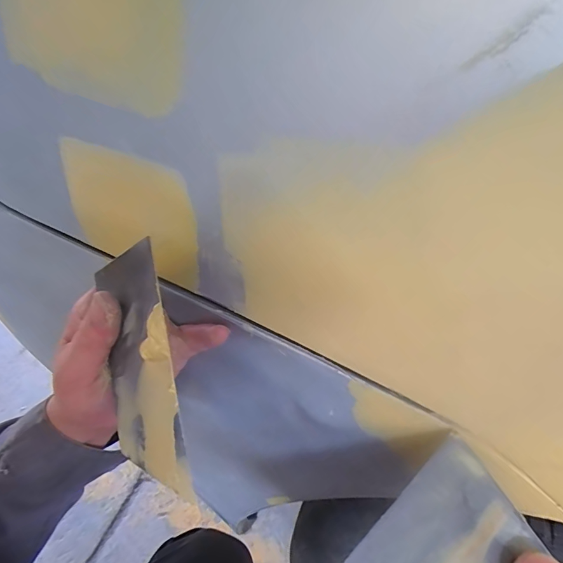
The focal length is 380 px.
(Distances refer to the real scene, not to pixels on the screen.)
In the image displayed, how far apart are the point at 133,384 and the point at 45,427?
11.4 cm

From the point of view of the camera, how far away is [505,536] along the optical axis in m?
0.164

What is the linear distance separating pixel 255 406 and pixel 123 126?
0.225m

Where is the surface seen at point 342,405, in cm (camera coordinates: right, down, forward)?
(3.6, 7.2, 22.4)

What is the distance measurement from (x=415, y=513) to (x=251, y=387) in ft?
0.409

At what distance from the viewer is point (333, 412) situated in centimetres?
23.0

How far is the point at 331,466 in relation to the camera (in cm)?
25.1

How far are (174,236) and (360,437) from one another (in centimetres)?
23.5

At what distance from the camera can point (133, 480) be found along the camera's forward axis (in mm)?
828

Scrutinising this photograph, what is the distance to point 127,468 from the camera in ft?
2.749

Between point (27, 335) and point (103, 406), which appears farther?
point (27, 335)

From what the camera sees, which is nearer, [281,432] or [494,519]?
[494,519]

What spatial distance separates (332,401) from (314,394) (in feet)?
0.039

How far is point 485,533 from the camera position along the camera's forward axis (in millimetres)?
165

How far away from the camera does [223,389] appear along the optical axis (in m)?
0.289

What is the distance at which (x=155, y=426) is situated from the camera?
0.204 meters

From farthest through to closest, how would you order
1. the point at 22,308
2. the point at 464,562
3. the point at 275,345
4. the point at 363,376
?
the point at 22,308, the point at 275,345, the point at 363,376, the point at 464,562

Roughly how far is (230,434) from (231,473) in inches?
2.14

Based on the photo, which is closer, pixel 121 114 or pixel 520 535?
pixel 520 535

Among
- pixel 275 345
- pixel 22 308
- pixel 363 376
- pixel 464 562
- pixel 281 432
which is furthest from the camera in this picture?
pixel 22 308

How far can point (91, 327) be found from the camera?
217mm

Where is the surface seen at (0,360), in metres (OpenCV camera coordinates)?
(-0.816, 0.230, 1.119)

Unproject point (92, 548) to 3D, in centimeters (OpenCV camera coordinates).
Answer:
(-35.8, 50.5, 72.8)
